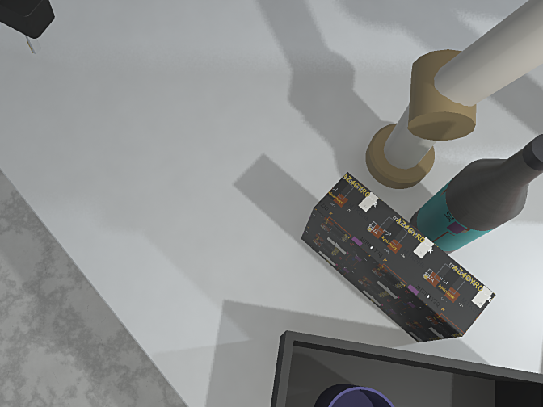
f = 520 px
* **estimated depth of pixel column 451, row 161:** 0.809 m
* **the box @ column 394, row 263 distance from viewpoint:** 0.598 m
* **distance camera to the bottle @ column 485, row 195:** 0.565 m
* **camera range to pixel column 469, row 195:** 0.581 m
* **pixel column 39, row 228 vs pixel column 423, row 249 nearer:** pixel column 423, row 249
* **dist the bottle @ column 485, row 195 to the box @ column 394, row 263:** 0.120 m
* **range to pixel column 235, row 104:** 0.823 m
